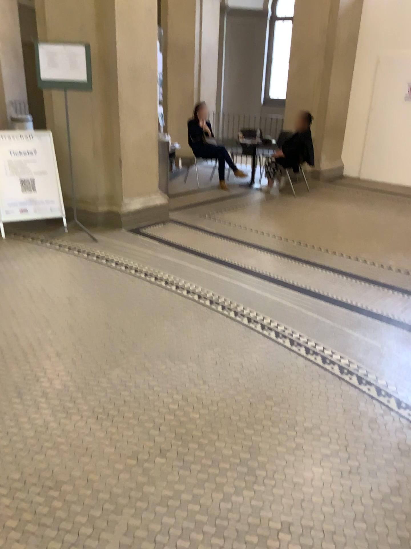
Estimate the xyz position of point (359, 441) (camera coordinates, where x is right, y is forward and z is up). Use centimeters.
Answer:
(72, 214, -79)

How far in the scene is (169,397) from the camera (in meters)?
2.39

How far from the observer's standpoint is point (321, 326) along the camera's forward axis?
10.3ft

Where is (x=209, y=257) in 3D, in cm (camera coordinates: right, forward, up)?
(3, 432, 15)

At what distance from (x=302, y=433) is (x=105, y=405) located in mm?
983

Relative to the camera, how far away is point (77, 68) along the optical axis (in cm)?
416

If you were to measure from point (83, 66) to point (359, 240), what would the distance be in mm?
3204

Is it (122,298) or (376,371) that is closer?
(376,371)

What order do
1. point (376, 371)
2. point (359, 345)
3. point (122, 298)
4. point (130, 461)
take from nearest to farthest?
point (130, 461) → point (376, 371) → point (359, 345) → point (122, 298)

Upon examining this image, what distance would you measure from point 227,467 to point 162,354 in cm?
94

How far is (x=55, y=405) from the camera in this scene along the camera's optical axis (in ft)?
7.54

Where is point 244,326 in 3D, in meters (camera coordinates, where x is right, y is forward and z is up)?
(0.26, 3.12, -0.36)

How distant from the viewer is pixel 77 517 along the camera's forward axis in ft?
5.64

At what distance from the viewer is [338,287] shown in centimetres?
377

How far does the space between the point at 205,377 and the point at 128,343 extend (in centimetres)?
58

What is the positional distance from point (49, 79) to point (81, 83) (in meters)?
0.29

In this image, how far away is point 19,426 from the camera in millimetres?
2158

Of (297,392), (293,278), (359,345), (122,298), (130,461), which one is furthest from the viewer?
(293,278)

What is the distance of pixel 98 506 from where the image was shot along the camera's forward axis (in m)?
1.76

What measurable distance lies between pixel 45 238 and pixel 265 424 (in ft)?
10.8

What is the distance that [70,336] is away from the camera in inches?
114

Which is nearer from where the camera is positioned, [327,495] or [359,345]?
[327,495]

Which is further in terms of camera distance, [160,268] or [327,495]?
[160,268]
